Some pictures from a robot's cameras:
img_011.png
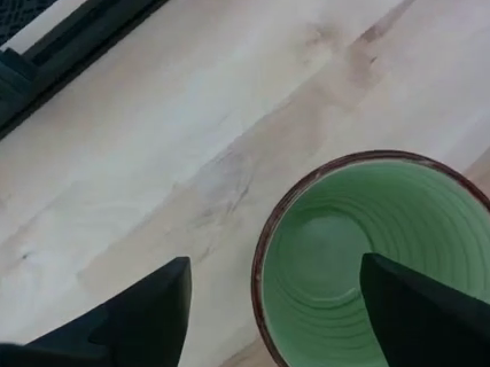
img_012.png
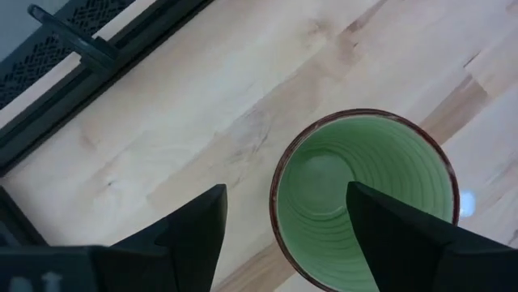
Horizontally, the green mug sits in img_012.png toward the right.
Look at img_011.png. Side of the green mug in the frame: right.
